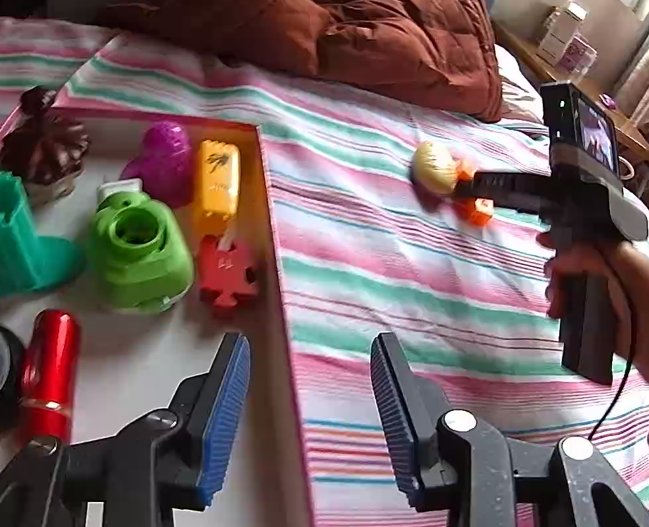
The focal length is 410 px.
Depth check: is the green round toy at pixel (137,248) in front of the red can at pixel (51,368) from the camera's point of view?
No
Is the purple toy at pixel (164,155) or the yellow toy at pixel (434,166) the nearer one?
The purple toy
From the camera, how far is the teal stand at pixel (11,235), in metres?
Approx. 0.144 m
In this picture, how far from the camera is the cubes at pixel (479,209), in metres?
Approx. 0.360 m
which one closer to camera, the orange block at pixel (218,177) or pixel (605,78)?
The orange block at pixel (218,177)
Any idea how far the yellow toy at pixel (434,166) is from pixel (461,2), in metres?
Approx. 0.376 m
